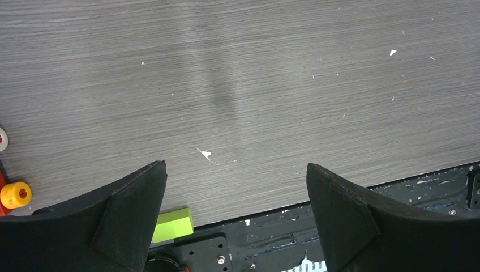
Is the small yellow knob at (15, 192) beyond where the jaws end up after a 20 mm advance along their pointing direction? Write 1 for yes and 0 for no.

1

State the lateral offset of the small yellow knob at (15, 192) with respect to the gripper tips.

Maybe 23.5 cm to the left.

